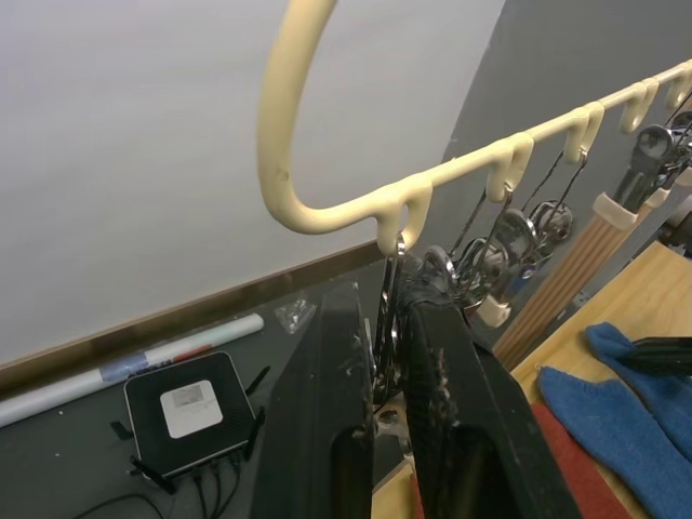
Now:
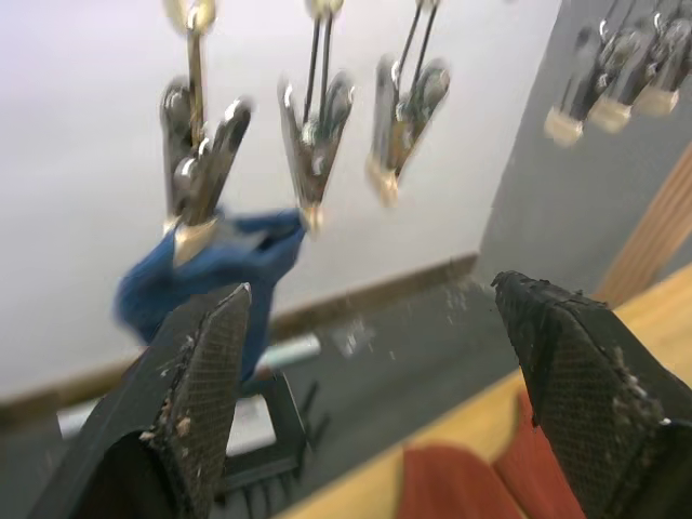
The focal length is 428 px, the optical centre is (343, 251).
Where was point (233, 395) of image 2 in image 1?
on the gripper
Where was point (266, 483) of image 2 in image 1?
[214, 464]
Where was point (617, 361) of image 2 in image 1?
on the gripper
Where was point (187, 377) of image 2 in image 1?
on the gripper
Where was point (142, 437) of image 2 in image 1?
on the gripper
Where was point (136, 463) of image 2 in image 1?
on the gripper
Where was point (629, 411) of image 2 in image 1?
on the gripper
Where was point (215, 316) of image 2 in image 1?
on the gripper
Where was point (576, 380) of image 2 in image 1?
on the gripper
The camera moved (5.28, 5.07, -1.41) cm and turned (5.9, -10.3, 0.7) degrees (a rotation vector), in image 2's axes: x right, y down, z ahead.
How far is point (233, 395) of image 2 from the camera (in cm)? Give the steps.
In image 1: it moves with the camera, so can't triangulate
Depth ~ 8.3 cm
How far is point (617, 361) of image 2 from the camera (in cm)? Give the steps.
In image 1: it moves with the camera, so can't triangulate
Depth ~ 6.3 cm
